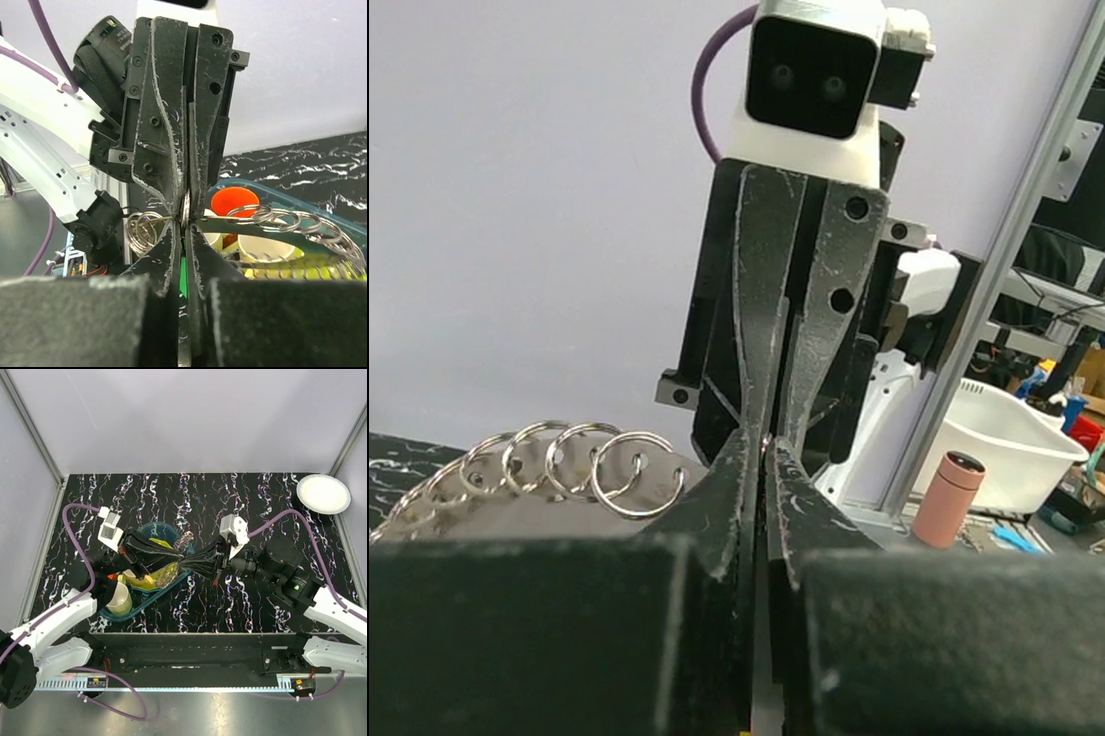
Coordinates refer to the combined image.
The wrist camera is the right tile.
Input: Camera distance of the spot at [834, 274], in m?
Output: 0.192 m.
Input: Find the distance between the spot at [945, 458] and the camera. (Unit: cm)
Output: 84.5 cm.
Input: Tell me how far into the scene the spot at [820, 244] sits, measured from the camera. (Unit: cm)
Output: 19.5 cm.
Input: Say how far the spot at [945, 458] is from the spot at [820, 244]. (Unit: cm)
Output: 72.6 cm.
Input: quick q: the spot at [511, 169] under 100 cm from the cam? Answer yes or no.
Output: Yes.
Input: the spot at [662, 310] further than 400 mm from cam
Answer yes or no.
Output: Yes.
